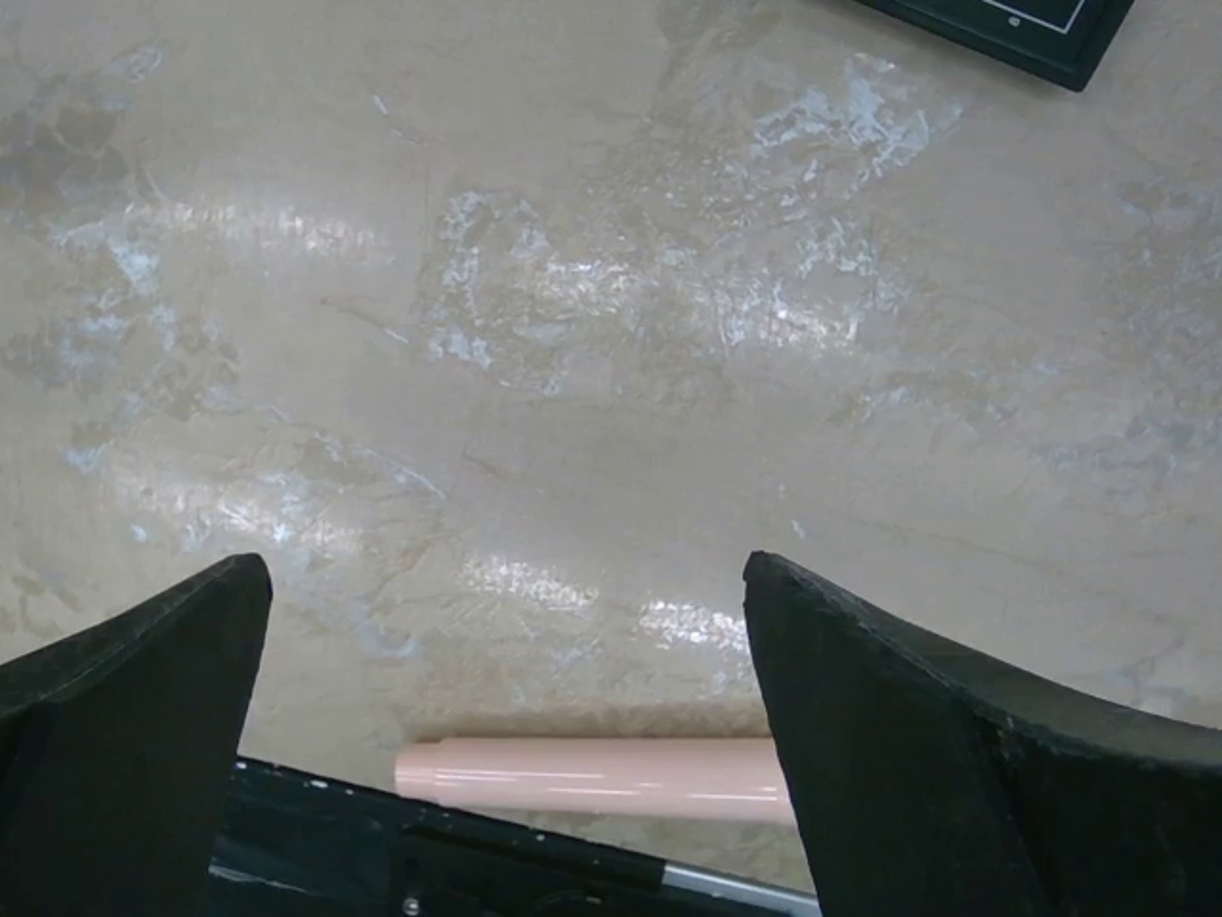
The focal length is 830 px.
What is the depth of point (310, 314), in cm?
38.0
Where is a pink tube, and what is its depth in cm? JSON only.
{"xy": [581, 772], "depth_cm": 37.1}
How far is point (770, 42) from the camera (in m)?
0.329
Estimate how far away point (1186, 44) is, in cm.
30.6
